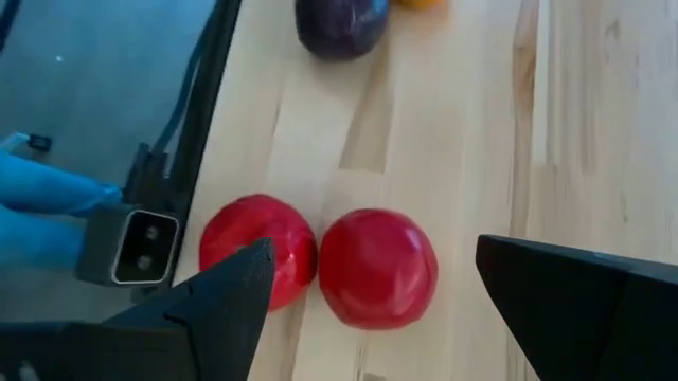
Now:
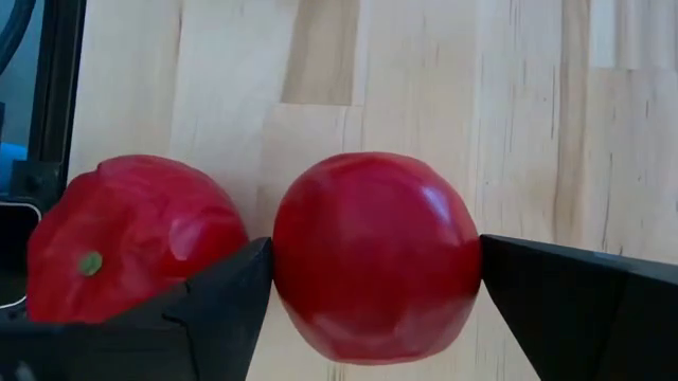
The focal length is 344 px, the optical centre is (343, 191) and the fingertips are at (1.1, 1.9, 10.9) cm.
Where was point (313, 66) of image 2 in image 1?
[361, 146]
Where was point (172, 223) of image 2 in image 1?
[287, 234]
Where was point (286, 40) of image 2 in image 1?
[346, 129]
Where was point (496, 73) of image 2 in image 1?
[474, 162]
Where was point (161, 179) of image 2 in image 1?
[279, 209]
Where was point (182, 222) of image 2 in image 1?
[292, 234]
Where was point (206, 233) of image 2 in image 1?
[303, 242]
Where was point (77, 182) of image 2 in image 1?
[233, 207]
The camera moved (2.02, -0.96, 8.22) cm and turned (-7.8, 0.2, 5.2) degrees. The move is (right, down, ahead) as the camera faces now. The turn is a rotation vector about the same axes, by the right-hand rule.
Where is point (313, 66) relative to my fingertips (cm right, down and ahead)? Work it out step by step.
In image 1: (361, 146)
Lens distortion: small
Corrected for the turn = (361, 146) rotated by (7.8, -0.2, -5.2) degrees = (354, 96)
Parallax in x = 354 - 313 = 41 px
Pixels from centre = 354 - 343 = 11 px
Depth = (focal length · move right - pixels from centre · move ahead) / parallax = (344 · 2.02 - 11 · 8.22) / 41 = (694.88 - 90.42) / 41 = 604.46 / 41 = 14.7 cm
Right of the camera = (x - centre x) · depth / focal length = (313 - 343) · 14.7 / 344 = -1.3 cm
Down from the camera = (y - centre y) · depth / focal length = (66 - 191) · 14.7 / 344 = -5.3 cm
Offset = (right, down, depth) - fingertips = (-1.3, -5.3, 14.7) - (1.1, 1.9, 10.9) = (-2.4, -7.2, 3.8) cm
If I closed now, would that point be between the fingertips? no
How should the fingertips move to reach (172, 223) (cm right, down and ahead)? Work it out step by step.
In image 1: (287, 234)
Lens distortion: small
Corrected for the turn = (287, 234) rotated by (7.8, -0.2, -5.2) degrees = (288, 192)
Parallax in x = 288 - 172 = 116 px
Pixels from centre = 288 - 343 = -55 px
Depth = (focal length · move right - pixels from centre · move ahead) / parallax = (344 · 2.02 - (-55) · 8.22) / 116 = (694.88 - (-452.1)) / 116 = 1146.98 / 116 = 9.9 cm
Right of the camera = (x - centre x) · depth / focal length = (172 - 343) · 9.9 / 344 = -4.9 cm
Down from the camera = (y - centre y) · depth / focal length = (223 - 191) · 9.9 / 344 = 0.9 cm
Offset = (right, down, depth) - fingertips = (-4.9, 0.9, 9.9) - (1.1, 1.9, 10.9) = (-6.0, -1.0, -1.0) cm
If I closed now, would that point be between the fingertips? no
